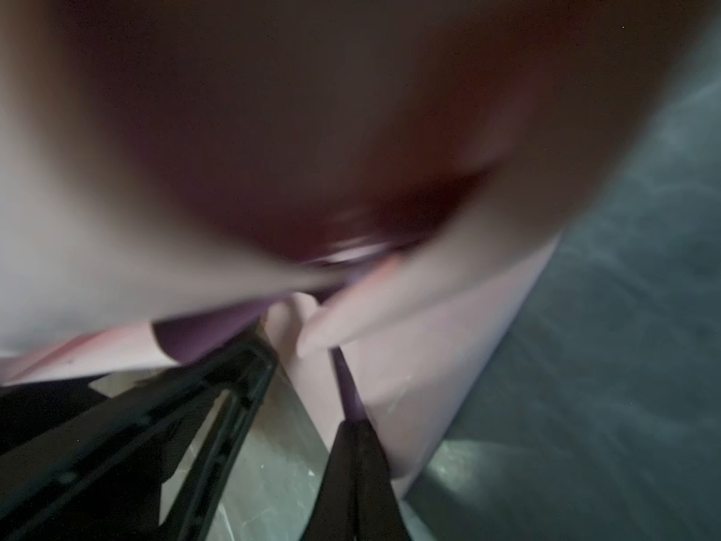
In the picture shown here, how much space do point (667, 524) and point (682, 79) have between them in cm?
7.2

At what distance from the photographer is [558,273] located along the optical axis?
0.211ft

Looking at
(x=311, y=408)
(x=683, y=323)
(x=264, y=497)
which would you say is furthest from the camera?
(x=264, y=497)

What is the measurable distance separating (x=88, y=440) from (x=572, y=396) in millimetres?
105

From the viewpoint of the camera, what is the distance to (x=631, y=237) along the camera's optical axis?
0.06 m

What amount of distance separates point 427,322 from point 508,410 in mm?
26

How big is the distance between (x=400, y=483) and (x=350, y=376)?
0.03 m

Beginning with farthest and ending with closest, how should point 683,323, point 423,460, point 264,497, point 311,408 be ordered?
point 264,497 > point 311,408 > point 423,460 > point 683,323

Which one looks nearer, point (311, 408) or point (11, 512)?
point (11, 512)

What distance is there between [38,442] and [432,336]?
94mm

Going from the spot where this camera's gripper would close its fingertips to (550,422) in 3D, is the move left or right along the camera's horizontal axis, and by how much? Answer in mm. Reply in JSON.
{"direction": "right", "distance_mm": 43}

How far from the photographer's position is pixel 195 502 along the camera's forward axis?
3.60 inches

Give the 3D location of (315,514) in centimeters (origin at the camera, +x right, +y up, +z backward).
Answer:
(-0.9, -4.6, -6.2)

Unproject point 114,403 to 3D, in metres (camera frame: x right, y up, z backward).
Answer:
(-0.060, -0.030, -0.074)

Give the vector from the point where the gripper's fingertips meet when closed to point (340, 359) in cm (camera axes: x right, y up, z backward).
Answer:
(-0.4, 2.2, -0.1)

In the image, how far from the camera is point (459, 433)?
0.08 meters

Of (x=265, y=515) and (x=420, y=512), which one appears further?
(x=265, y=515)

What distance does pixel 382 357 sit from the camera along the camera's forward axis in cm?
8.7

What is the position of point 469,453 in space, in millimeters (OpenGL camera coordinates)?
(27, -43, -78)

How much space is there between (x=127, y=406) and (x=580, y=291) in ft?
0.34

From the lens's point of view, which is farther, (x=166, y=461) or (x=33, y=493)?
(x=166, y=461)

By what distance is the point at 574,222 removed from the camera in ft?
0.20

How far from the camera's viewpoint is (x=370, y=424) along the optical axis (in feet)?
0.30

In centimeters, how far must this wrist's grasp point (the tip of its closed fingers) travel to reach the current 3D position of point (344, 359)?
2.2

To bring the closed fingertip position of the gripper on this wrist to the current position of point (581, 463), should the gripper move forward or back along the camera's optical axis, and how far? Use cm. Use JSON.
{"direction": "back", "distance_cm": 3.3}

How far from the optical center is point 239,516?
158 mm

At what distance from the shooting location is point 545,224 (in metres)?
0.06
